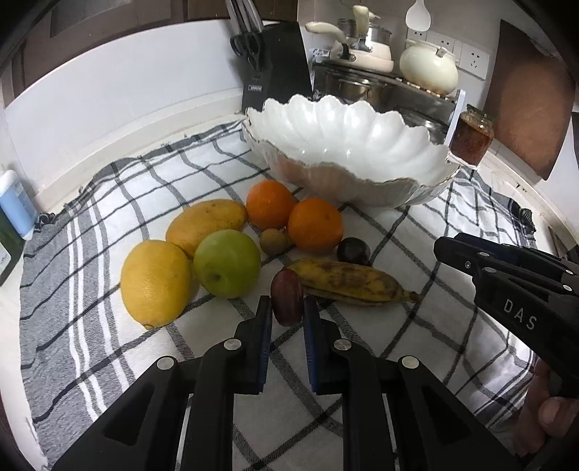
The surface at 472,223 is how far from the camera (inches)?
Answer:
roughly 9.3 inches
Where along the depth axis is the red grape @ 287,303, counting from the camera (inches)?
Answer:
roughly 4.5 inches
nearer the camera? the surface at 391,371 or the surface at 362,172
Answer:
the surface at 391,371
From this vantage point, how far off is the surface at 289,88 (inches)?
Answer:
roughly 15.6 inches
Looking at this photo, is the surface at 134,98 or the surface at 360,237 farther from where the picture was taken?
Answer:
the surface at 134,98
Does the surface at 445,270 lie beyond 4 inches of the camera? Return a boolean.
Answer:
true
How much is the distance from the surface at 360,237 to the red grape @ 287,303 (inches)?
Answer:
roughly 5.0 inches
